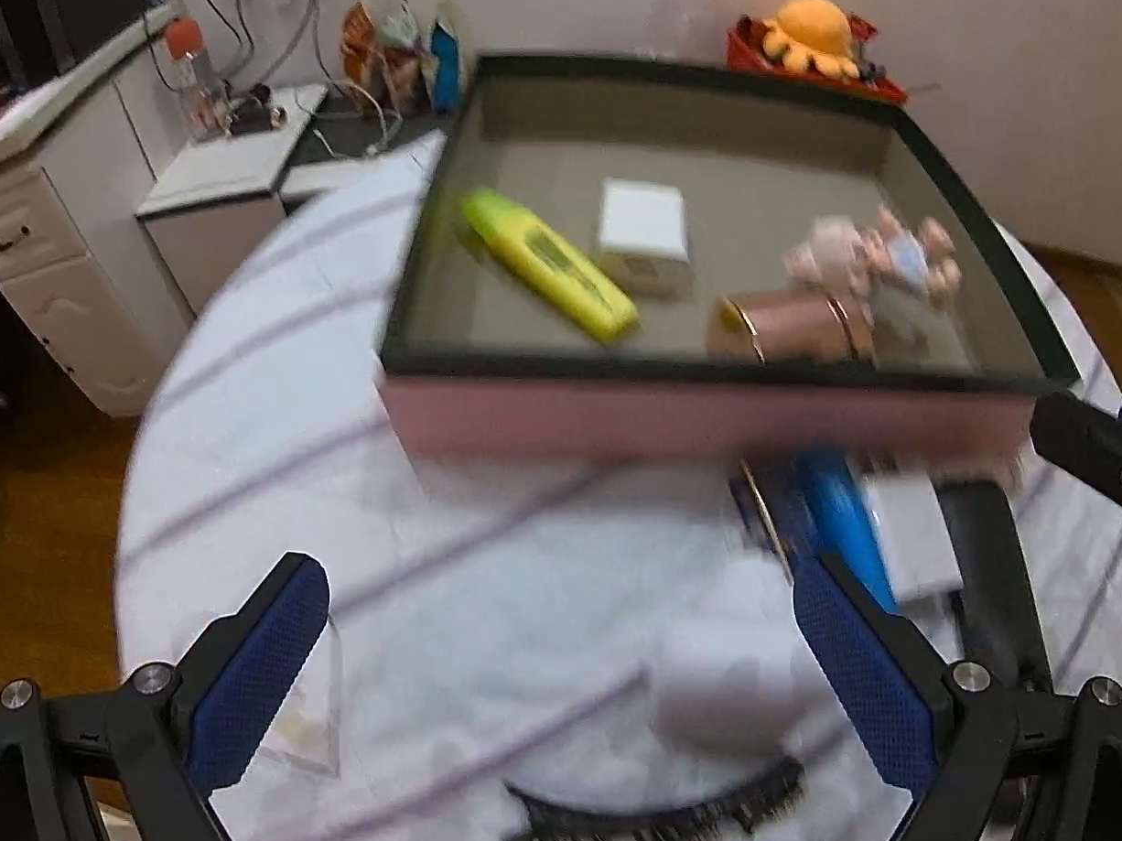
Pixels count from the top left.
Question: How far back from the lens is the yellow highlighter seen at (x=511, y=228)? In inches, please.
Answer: 9.9 inches

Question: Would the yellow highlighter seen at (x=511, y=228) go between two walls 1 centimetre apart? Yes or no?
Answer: no

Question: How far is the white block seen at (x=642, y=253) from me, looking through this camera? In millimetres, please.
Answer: 241 millimetres

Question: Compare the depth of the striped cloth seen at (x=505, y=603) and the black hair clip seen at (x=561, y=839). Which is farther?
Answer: the striped cloth

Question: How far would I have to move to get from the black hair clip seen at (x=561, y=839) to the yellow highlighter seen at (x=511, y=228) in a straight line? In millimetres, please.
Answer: 242 millimetres

